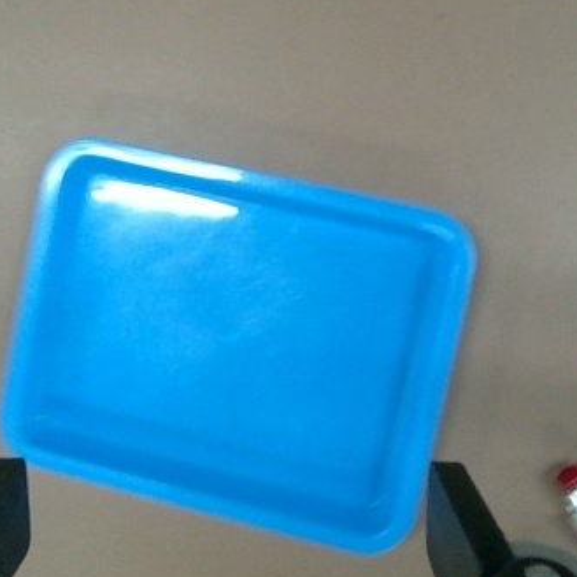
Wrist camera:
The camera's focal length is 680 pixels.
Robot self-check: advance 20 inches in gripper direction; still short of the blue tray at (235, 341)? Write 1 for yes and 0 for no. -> 0
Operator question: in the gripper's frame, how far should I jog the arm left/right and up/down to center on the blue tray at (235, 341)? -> left: 0.7 inches / down: 2.0 inches
